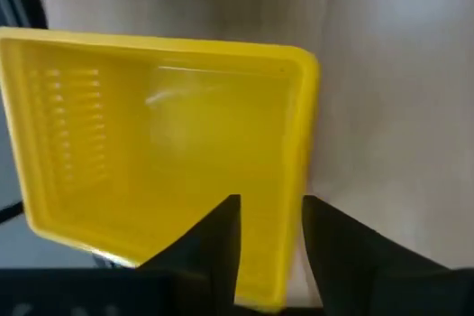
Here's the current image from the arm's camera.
(1) How far do I need to slide sideways to line up with the yellow basket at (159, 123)? No need to be exact. Tell me briefly.
Solution: About 3 in to the left, I think.
(2) In the direction the gripper is pointing, how far off is the yellow basket? No need to be exact. Tell me briefly.
Solution: Approx. 6 in.
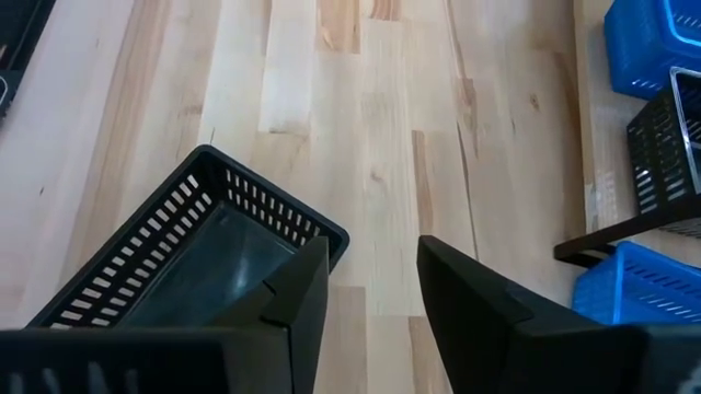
(3) How far do I need to slide sideways to line up with the black basket at (665, 126)? No need to be exact. Tell me briefly.
Solution: About 8 in to the right, I think.
(4) In the direction the gripper is pointing, how far off is the black basket at (665, 126)? No need to be exact. Tell me briefly.
Solution: Approx. 6 in.
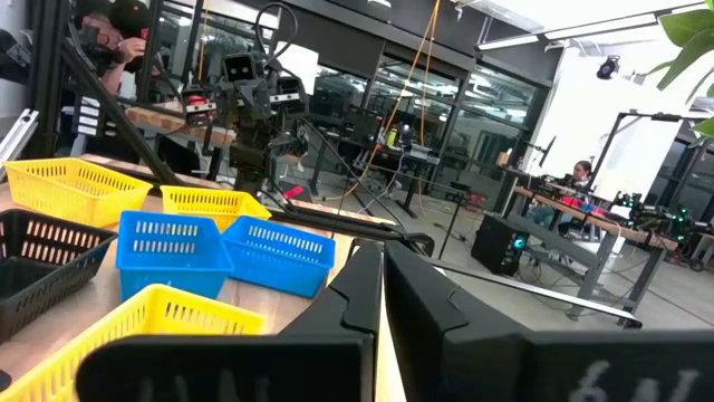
(5) How far do I need to slide sideways to line up with the blue basket at (283, 256)? No need to be exact. Tell me briefly.
Solution: About 4 in to the left, I think.
(6) In the direction the gripper is pointing, how far off is the blue basket at (283, 256)? No need to be exact. Tell me briefly.
Solution: Approx. 12 in.
